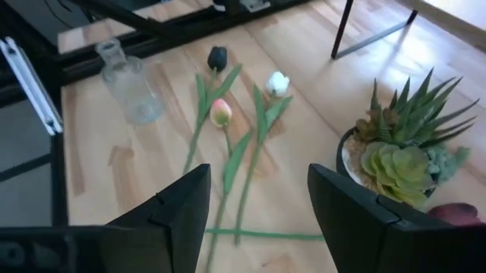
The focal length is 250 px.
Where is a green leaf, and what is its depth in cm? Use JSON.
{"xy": [233, 162], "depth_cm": 33.8}
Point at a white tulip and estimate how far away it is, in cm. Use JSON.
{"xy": [277, 83], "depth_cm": 38.6}
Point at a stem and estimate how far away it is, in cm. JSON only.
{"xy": [255, 156], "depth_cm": 34.4}
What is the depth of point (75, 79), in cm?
45.0
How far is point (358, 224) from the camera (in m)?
0.07
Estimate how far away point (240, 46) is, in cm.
47.8
